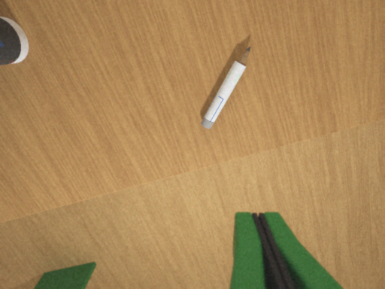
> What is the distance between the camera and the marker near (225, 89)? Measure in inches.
Approximately 13 in.
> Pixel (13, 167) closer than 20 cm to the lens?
no
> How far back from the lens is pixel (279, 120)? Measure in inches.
Depth: 14 in.
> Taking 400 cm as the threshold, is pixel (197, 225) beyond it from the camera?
no
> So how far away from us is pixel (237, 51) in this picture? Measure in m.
It's 0.33 m away.
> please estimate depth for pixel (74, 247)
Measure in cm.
Roughly 179 cm from the viewpoint.
